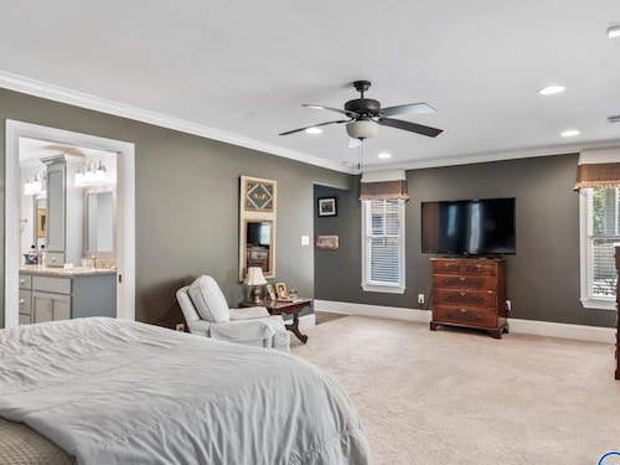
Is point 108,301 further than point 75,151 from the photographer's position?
No

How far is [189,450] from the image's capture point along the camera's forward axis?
1327mm

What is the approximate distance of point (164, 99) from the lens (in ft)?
12.3

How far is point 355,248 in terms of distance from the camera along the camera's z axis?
7.34 meters

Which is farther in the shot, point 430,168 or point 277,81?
point 430,168

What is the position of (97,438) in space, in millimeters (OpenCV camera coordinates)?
(-564, 547, 1186)

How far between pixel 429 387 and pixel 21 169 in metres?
6.50

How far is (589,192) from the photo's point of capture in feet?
17.6

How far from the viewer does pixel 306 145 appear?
5489 millimetres

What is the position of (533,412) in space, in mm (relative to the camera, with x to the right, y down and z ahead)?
(1632, 1309, 3112)

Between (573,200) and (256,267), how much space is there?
4111 millimetres

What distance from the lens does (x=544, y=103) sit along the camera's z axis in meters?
3.72

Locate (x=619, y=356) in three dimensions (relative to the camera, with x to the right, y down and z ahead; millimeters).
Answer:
(2783, 1114, 3809)

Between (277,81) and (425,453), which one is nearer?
(425,453)

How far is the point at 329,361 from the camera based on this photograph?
4.49 metres

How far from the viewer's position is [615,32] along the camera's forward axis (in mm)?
2382

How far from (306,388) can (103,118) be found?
10.6ft

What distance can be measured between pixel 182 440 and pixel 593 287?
563 centimetres

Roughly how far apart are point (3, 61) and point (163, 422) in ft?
9.43

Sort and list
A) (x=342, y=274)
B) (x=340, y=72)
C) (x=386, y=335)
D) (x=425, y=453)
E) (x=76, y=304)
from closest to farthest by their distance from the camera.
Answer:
(x=425, y=453) → (x=340, y=72) → (x=76, y=304) → (x=386, y=335) → (x=342, y=274)

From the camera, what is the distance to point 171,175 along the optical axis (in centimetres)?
444

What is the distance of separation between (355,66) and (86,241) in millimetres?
4672

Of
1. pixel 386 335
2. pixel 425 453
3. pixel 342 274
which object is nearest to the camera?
pixel 425 453
